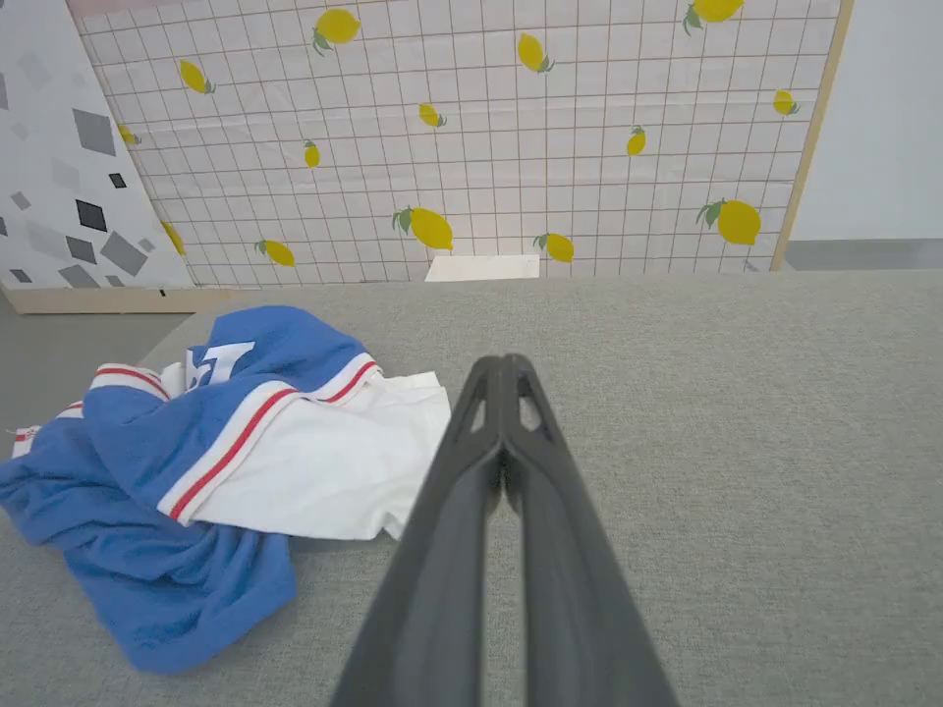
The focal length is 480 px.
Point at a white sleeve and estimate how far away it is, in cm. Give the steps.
Pixel: (327, 479)
Edges: (317, 401), (326, 537)
Size in the image = sqrt((326 - 317)^2 + (537 - 401)^2) = 136 px
Actual size: about 7.3 cm
Depth = focal length * actual size / size in the image = 480 * 7.3 / 136 = 25.8 cm
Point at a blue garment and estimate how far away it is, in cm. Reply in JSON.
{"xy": [184, 582], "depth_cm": 21.6}
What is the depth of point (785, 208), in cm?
86.6
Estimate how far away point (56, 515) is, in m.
0.221
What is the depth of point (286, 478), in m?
0.237
